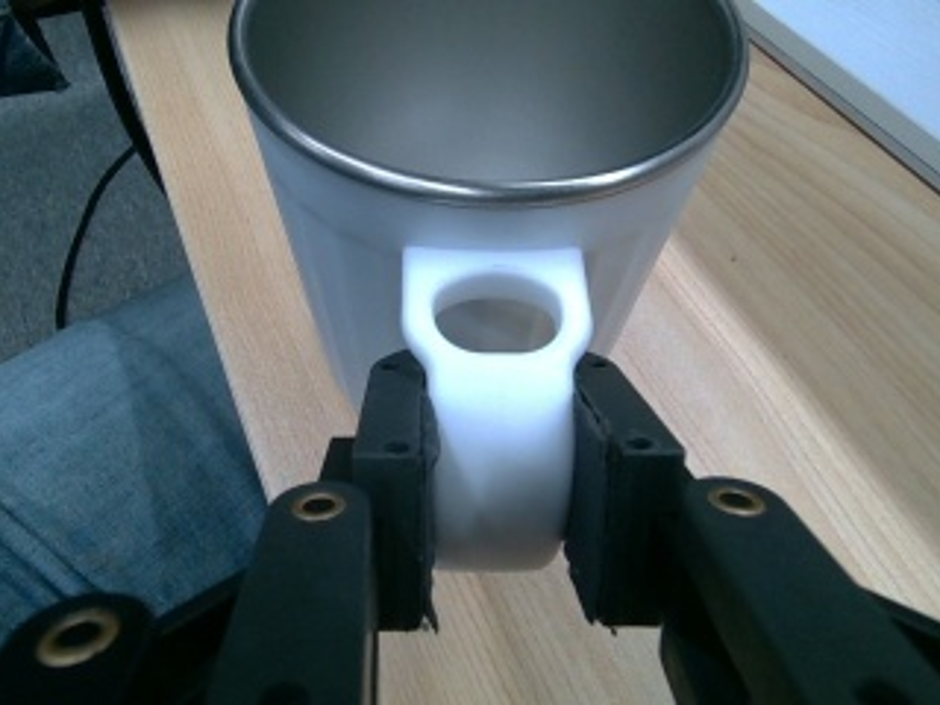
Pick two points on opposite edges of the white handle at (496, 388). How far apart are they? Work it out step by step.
Actual span: about 4.1 cm
Edge pixels: (496, 251), (496, 568)
Span in pixels = 568 - 251 = 317 px
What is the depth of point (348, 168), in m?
0.076
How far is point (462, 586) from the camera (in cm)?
15.7
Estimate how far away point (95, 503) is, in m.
0.253
